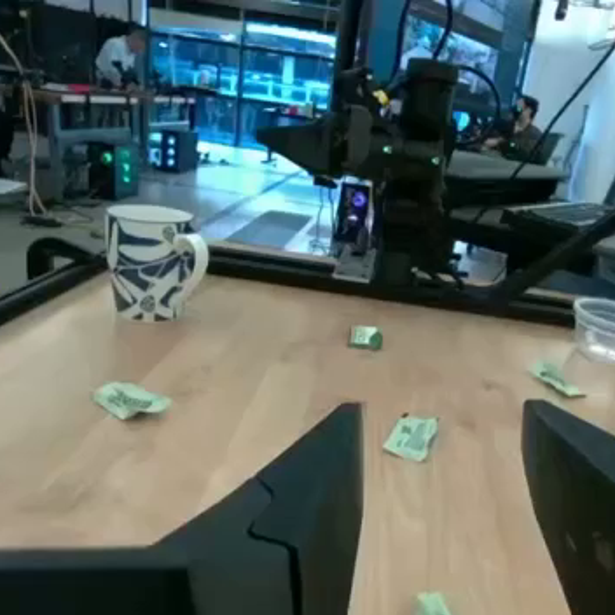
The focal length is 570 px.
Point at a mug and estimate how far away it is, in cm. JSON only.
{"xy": [156, 245], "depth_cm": 55.0}
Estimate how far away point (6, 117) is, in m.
3.65
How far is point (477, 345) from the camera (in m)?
0.67
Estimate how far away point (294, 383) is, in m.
0.51
